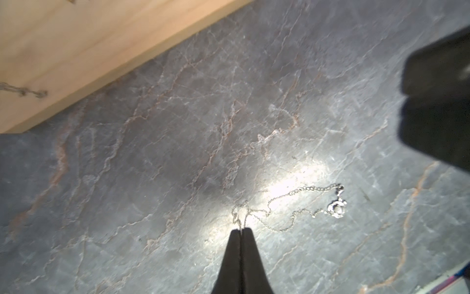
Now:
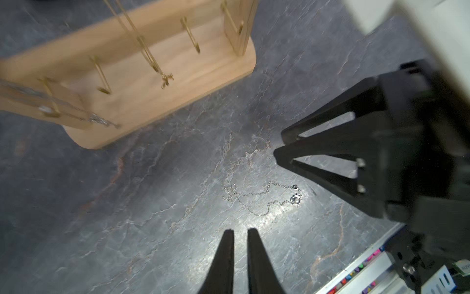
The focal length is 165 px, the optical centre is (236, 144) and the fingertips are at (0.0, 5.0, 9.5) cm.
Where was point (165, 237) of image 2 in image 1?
[140, 259]
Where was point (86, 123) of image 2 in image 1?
out of view
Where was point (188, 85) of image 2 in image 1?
[155, 13]
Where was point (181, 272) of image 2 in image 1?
out of view
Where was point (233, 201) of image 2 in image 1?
[238, 211]
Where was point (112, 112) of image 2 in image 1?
[26, 71]
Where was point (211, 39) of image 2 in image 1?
out of view
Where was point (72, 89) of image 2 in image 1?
out of view
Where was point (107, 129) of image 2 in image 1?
[24, 99]
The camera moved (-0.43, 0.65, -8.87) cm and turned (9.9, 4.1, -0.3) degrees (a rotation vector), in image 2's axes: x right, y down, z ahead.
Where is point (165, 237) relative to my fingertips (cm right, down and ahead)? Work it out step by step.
Same point in image 1: (140, 259)
Lens distortion: small
With the camera's turn undone = (140, 259) rotated by (-9.9, -4.1, 0.3) degrees = (105, 315)
Shift in y = 315 - 237 = 78 px
Pixels from centre = 315 - 144 = 171 px
Depth = (focal length * move down - pixels from centre * move ahead) / shift = (165 * 0.65 - 171 * (-8.87)) / 78 = (107.25 - (-1516.77)) / 78 = 1624.02 / 78 = 20.8 cm
Right of the camera: about -9.0 cm
Down from the camera: about 10.8 cm
Offset = (right, down, depth) - fingertips = (-9.0, 10.8, 20.8) - (0.0, 5.0, 9.5) = (-9.0, 5.8, 11.3) cm
Would the fingertips close on that exact spot? no
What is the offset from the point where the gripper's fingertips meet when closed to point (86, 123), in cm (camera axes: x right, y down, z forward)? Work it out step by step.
Same point in image 1: out of view, so can't triangulate
Depth: about 19.1 cm
Right of the camera: about -17.5 cm
Down from the camera: about -2.3 cm
Offset = (right, down, depth) - fingertips = (-17.5, -2.3, 19.1) - (0.0, 5.0, 9.5) = (-17.5, -7.3, 9.6) cm
Would the fingertips close on that exact spot? no
